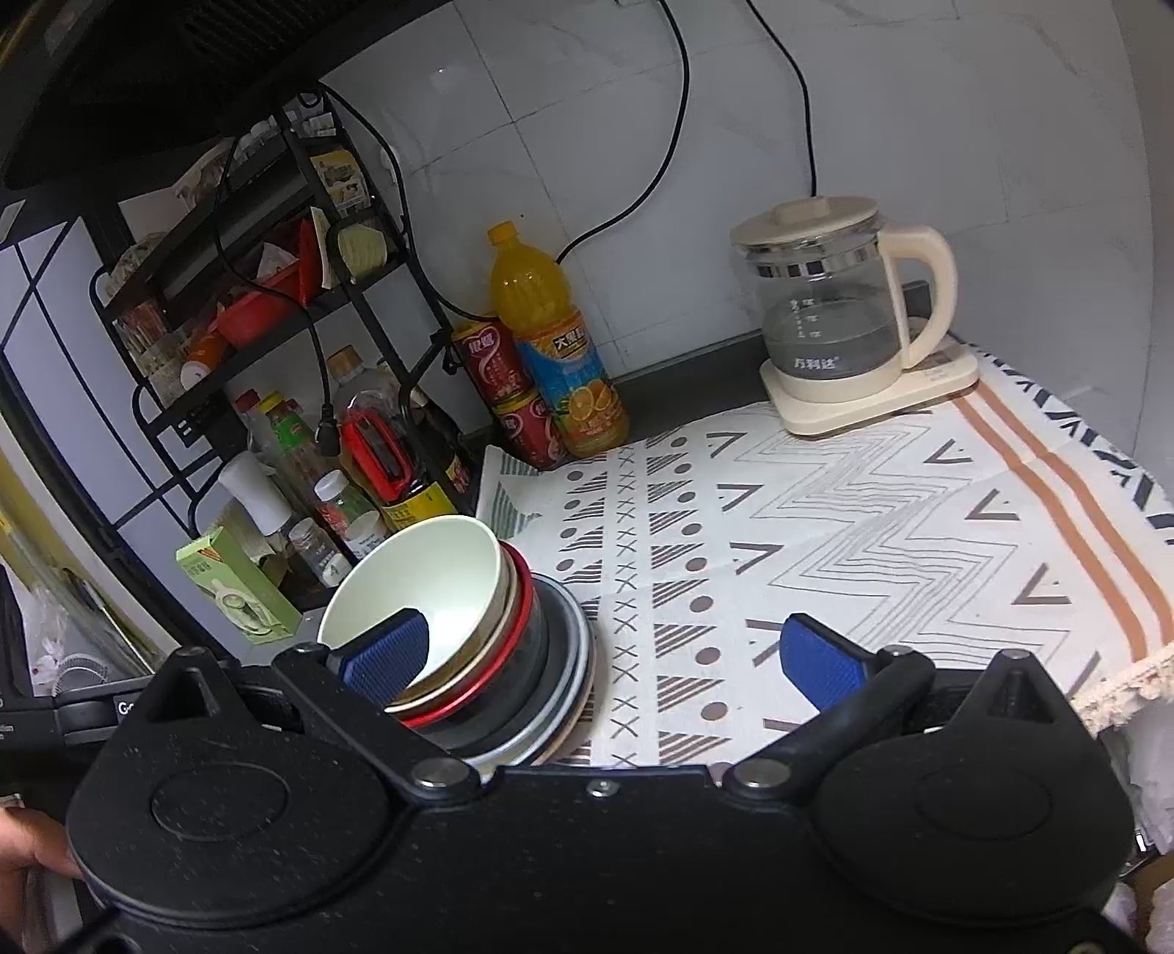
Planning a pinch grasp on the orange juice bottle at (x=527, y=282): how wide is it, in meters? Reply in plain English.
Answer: Side to side, the width of the orange juice bottle at (x=527, y=282) is about 0.072m.
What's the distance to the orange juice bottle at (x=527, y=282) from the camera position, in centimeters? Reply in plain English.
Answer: From the lens, the orange juice bottle at (x=527, y=282) is about 51.3cm away.
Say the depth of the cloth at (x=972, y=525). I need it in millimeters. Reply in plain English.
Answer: Looking through the camera, the cloth at (x=972, y=525) is about 334mm away.
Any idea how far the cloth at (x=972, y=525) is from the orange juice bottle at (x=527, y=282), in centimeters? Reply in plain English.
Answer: The cloth at (x=972, y=525) and the orange juice bottle at (x=527, y=282) are 45.1cm apart.
